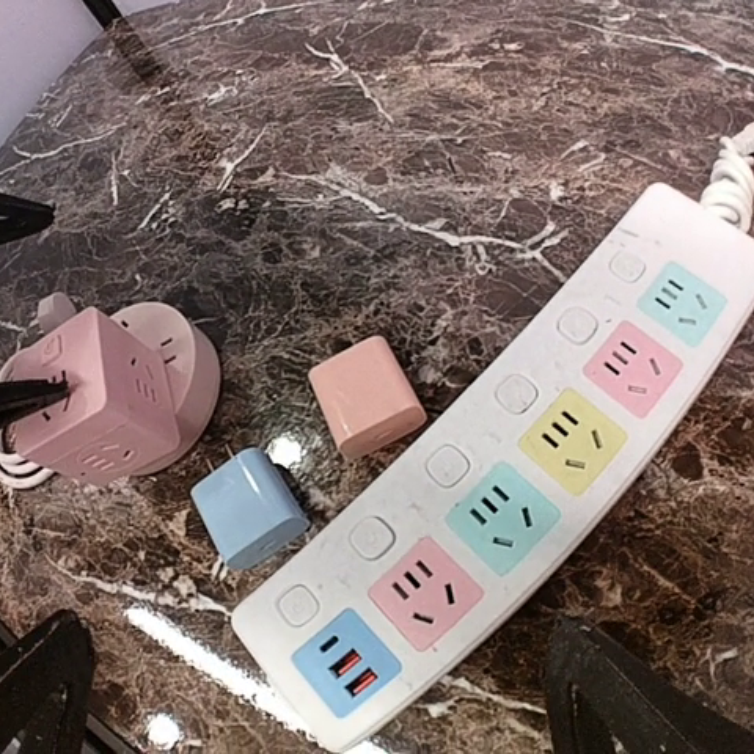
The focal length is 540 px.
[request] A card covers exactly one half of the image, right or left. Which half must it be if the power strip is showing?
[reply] left
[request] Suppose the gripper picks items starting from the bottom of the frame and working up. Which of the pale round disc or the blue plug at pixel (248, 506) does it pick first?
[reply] the blue plug
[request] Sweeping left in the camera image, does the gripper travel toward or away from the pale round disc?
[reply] toward
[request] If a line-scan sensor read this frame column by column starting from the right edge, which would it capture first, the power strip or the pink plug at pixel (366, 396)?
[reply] the power strip
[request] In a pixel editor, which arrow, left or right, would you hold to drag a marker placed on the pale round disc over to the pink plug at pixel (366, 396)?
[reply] right
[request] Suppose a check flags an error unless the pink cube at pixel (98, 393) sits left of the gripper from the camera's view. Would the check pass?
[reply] yes
